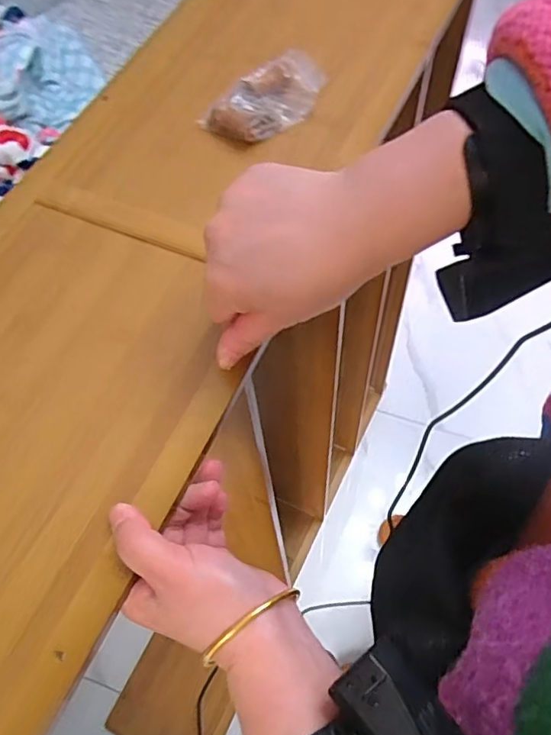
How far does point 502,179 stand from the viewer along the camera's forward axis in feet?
0.809

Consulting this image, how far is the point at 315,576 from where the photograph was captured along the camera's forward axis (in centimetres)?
109.0

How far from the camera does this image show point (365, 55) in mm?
500

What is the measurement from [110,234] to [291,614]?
11.04 inches

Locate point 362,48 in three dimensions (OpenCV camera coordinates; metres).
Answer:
(0.077, -0.274, 0.505)

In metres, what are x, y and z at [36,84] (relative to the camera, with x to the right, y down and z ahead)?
(-0.525, -0.616, 1.297)

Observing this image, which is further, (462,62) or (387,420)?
(462,62)

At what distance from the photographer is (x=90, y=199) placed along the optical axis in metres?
0.412

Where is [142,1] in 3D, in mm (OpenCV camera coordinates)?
(-331, -907, 1487)

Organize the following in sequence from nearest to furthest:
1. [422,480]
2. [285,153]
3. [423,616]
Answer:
[423,616] < [285,153] < [422,480]

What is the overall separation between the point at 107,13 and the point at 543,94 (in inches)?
61.46

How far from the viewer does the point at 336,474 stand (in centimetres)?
127.0

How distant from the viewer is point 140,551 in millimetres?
271

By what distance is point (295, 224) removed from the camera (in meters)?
0.268

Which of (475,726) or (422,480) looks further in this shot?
(422,480)

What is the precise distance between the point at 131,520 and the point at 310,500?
0.994 m

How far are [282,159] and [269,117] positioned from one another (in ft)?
0.106

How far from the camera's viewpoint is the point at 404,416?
1398 mm

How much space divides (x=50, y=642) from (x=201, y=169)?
0.333m

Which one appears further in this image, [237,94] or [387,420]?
[387,420]

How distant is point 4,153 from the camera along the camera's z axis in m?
1.063

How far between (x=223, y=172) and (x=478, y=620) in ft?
1.147

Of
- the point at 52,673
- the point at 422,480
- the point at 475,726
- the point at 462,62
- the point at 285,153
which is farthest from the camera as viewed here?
the point at 462,62
